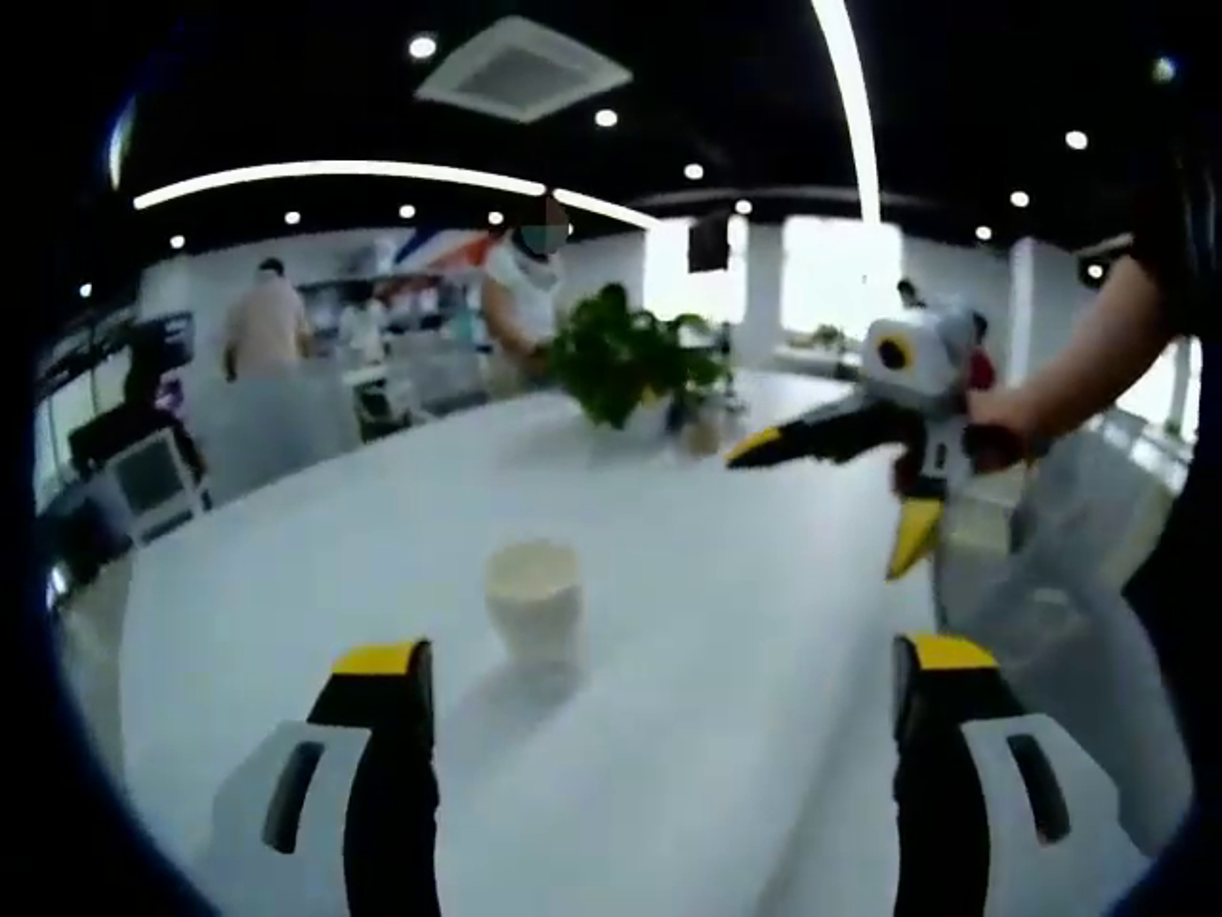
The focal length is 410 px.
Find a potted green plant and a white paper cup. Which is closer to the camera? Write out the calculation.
Potted green plant: at (617, 358), depth ≈ 68.9 cm
White paper cup: at (531, 577), depth ≈ 25.3 cm
Compare the depths: 25.3 < 68.9
Closer: white paper cup
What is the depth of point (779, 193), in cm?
373.1
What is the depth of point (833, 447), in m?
0.274
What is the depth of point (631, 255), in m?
5.344
